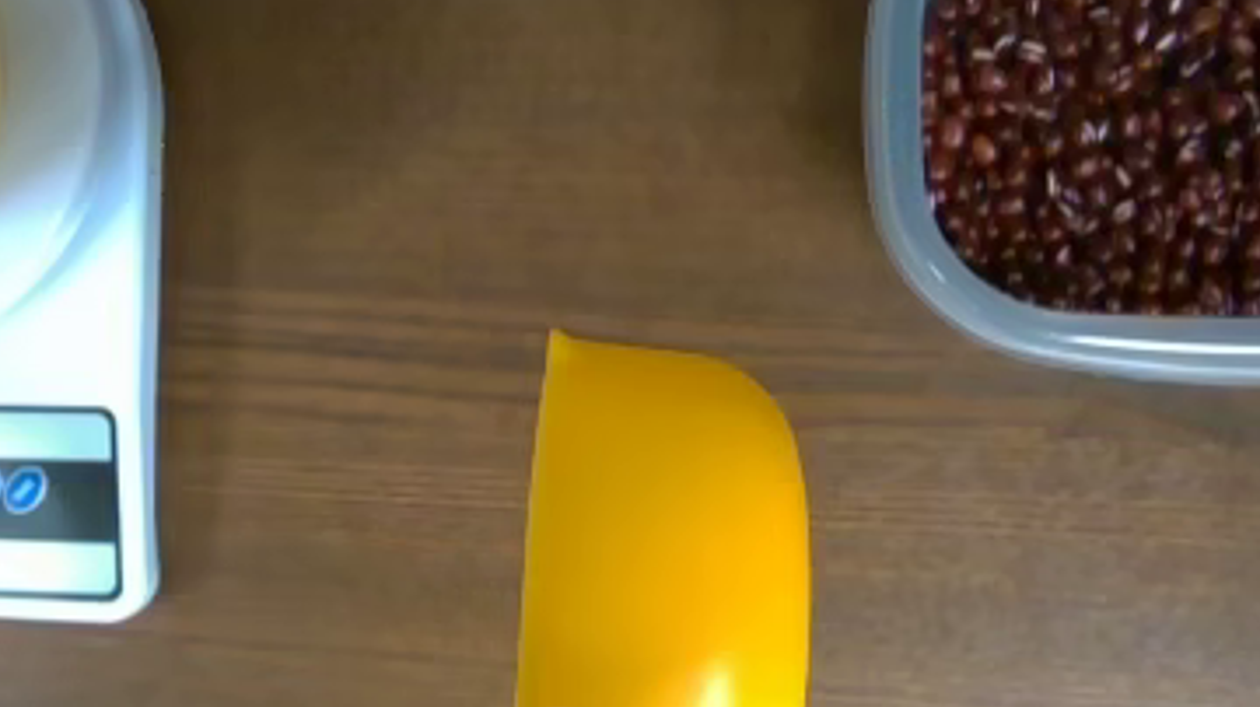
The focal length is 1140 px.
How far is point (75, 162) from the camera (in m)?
0.311
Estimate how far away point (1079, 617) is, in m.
0.303
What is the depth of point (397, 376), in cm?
33.2
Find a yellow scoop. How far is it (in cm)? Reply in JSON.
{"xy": [666, 565], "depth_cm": 10.9}
